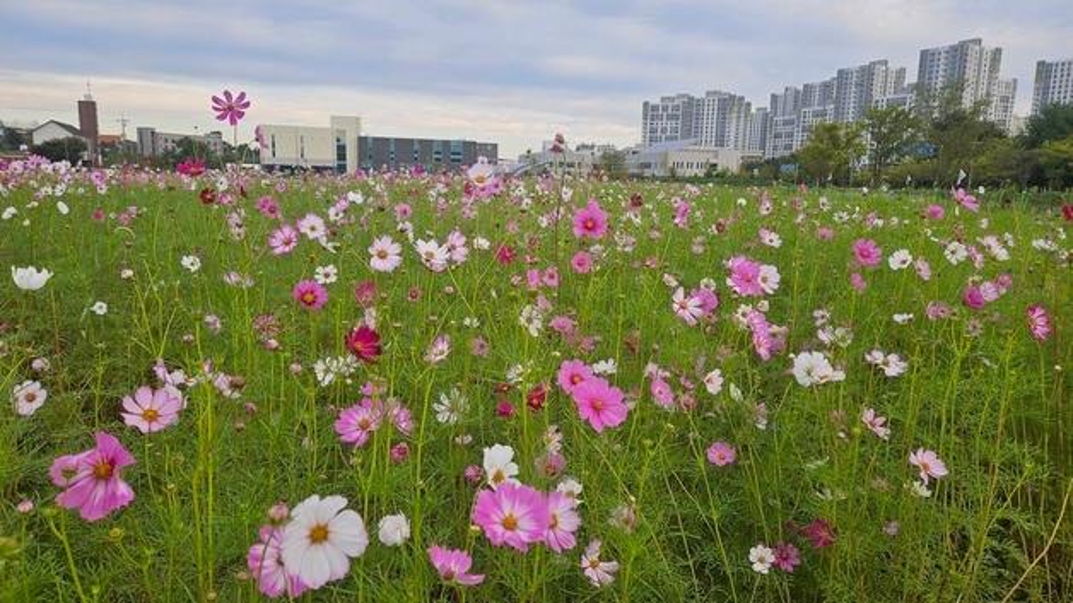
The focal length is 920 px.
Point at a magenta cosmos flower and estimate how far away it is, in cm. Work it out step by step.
Position in the image: (94, 479)
Edges: (67, 508), (122, 444)
Span in the image = √((122 - 67)² + (508 - 444)²) = 84 px
Physical span ≈ 6.4 cm
Depth = focal length · physical span / span in the image = 920 · 6.4 / 84 = 70.1 cm
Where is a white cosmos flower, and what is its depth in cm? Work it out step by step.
Position in the image: (322, 540)
Edges: (301, 579), (345, 499)
Span in the image = √((345 - 301)² + (579 - 499)²) = 91 px
Physical span ≈ 7.1 cm
Depth = focal length · physical span / span in the image = 920 · 7.1 / 91 = 71.8 cm
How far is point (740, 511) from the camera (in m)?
0.767
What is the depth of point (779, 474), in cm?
76.6
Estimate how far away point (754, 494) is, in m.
0.762
